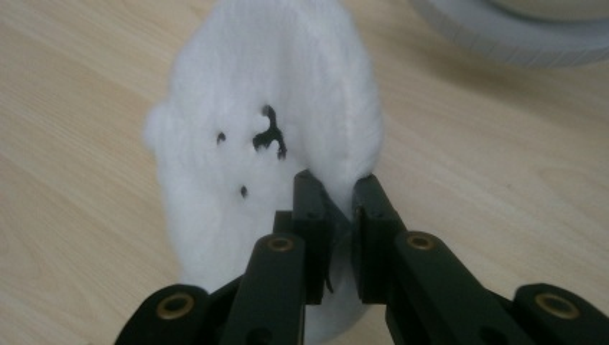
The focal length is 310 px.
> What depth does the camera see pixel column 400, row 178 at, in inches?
roughly 6.6 in
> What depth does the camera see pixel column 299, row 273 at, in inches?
roughly 2.4 in
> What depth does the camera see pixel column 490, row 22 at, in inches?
roughly 6.2 in
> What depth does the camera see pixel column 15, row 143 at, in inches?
roughly 8.3 in
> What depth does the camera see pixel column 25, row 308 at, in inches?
roughly 7.5 in
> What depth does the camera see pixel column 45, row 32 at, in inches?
roughly 8.8 in
